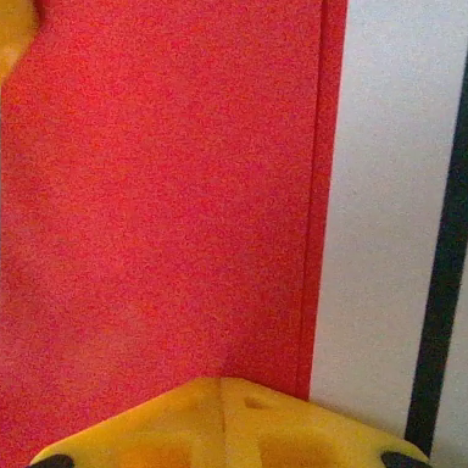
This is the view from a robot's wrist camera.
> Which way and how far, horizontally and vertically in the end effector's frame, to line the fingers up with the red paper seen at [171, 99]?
Left 1.0 cm and up 5.5 cm
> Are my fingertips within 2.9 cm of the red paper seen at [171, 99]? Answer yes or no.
No
